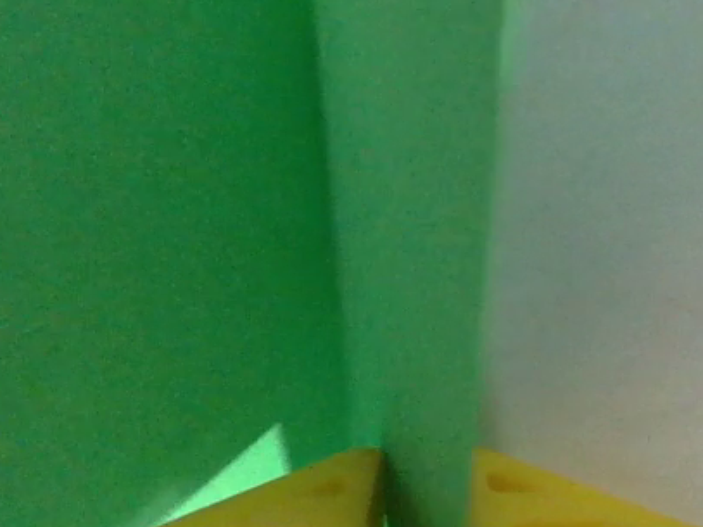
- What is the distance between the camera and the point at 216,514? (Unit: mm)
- Approx. 75 mm
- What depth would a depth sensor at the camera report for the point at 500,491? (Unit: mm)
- Approx. 76 mm
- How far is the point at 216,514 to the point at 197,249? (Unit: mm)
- Approx. 46 mm
